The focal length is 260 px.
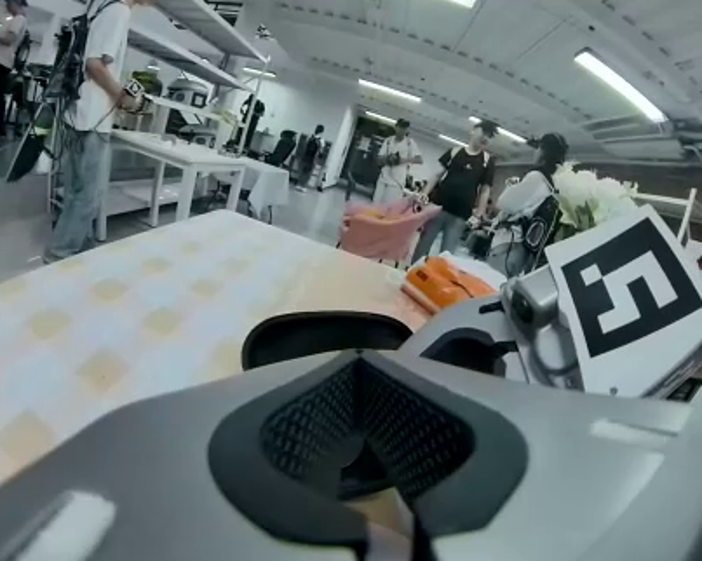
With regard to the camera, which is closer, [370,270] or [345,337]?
[345,337]

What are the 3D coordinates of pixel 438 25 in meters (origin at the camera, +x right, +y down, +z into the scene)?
(1.061, -2.994, 2.123)

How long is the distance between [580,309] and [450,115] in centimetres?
526.8

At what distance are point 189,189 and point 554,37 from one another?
3.501m

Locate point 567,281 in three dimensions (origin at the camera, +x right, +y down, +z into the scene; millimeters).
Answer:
(114, 5, 117)

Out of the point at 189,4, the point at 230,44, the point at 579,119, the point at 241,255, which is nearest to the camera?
the point at 241,255

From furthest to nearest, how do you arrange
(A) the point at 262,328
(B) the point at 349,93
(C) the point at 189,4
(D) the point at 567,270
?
(B) the point at 349,93, (C) the point at 189,4, (A) the point at 262,328, (D) the point at 567,270

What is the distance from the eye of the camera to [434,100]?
393.9 cm

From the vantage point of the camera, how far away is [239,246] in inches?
16.28

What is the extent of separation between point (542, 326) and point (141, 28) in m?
2.320

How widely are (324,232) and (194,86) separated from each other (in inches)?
88.62

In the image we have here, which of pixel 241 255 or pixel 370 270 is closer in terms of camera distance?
pixel 241 255

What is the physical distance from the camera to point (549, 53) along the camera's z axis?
69.82 inches

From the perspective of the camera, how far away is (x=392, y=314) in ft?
1.255

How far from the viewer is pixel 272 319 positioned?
22.2cm

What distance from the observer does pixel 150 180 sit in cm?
233.0

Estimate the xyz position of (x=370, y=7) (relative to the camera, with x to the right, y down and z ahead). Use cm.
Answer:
(22.0, -324.3, 211.1)

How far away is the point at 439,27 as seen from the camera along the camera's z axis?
2147 millimetres

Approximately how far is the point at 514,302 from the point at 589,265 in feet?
0.156

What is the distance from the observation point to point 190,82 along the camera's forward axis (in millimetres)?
1840

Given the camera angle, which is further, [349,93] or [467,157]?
[349,93]

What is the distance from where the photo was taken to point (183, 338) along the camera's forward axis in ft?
0.728

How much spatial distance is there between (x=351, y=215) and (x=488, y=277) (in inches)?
76.66
